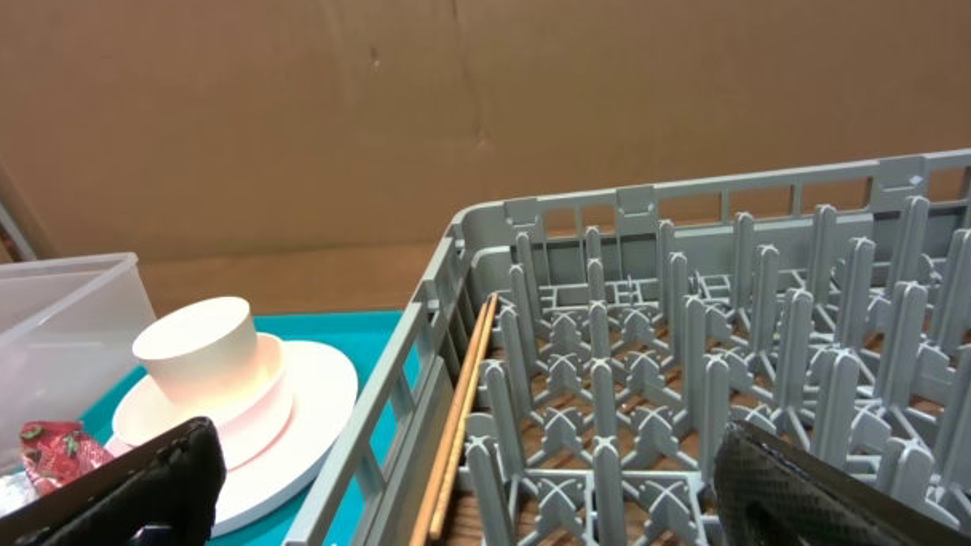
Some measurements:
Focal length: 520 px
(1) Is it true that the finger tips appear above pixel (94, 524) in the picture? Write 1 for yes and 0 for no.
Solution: 1.
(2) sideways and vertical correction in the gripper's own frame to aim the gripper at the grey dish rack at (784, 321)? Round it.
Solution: Move 7 inches right and 3 inches down.
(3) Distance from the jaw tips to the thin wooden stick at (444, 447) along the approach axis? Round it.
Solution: Approximately 6 inches.
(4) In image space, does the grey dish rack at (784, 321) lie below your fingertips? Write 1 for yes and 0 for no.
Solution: 0.
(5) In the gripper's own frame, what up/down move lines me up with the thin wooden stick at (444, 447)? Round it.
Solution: Go 6 inches down.
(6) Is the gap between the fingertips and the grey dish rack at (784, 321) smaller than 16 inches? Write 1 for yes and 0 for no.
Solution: 1
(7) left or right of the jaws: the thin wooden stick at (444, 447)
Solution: Looks like left.
